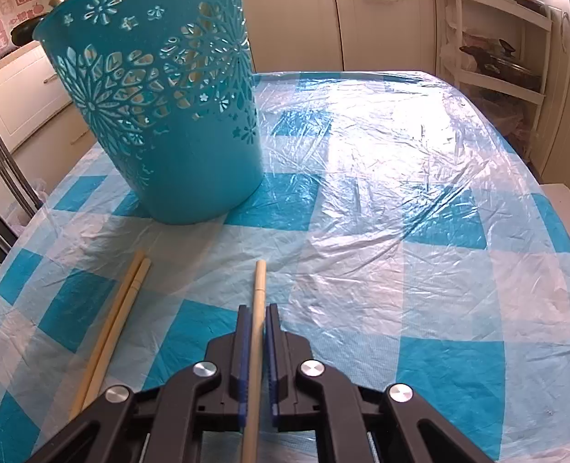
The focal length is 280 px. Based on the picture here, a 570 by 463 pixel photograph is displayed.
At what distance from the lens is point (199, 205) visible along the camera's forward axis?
172 millimetres

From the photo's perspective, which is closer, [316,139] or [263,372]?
[263,372]

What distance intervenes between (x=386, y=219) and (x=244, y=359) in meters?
0.12

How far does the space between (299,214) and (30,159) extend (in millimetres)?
1197

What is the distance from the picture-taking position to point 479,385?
8.6 centimetres

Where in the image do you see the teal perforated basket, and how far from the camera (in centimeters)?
(167, 99), 11.6 centimeters

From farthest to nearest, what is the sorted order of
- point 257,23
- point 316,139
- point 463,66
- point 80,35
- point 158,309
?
1. point 257,23
2. point 463,66
3. point 316,139
4. point 158,309
5. point 80,35

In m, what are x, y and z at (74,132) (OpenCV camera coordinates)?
(-0.937, -0.470, 0.959)

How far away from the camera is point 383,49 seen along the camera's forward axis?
2.784ft

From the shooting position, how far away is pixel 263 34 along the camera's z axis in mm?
922

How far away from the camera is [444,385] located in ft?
0.30

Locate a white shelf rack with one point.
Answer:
(496, 45)

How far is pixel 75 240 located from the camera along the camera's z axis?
19.1cm

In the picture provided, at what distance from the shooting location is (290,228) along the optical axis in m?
0.17

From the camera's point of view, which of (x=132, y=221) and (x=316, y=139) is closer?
(x=132, y=221)

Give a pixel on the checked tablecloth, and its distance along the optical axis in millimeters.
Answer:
(396, 213), 164 millimeters

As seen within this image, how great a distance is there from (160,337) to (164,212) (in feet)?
0.28

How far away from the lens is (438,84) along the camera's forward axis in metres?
0.30

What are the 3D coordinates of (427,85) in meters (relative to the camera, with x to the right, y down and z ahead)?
(0.187, -0.187, 0.293)

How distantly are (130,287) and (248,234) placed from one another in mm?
79
